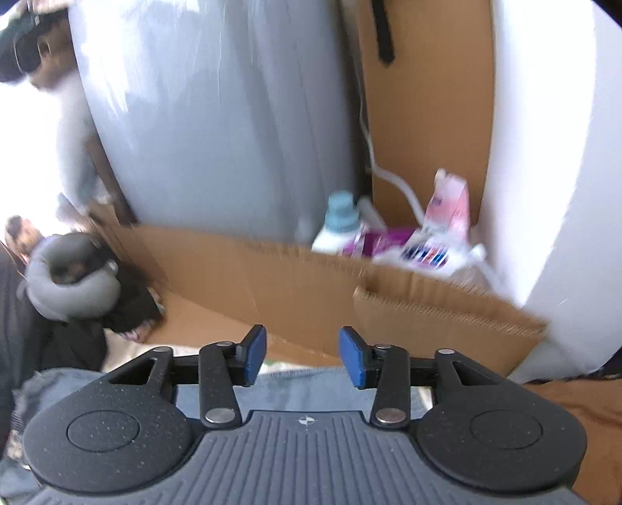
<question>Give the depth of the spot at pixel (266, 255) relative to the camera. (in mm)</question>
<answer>Around 407 mm</answer>
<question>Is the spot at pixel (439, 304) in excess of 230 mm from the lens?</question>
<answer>Yes</answer>
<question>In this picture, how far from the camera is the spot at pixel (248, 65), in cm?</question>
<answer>Around 31.0 cm</answer>
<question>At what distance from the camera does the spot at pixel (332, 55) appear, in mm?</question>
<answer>Around 435 mm</answer>
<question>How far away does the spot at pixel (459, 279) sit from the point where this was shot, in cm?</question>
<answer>Around 32.7 cm</answer>
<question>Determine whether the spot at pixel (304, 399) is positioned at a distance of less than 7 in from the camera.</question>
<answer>No</answer>
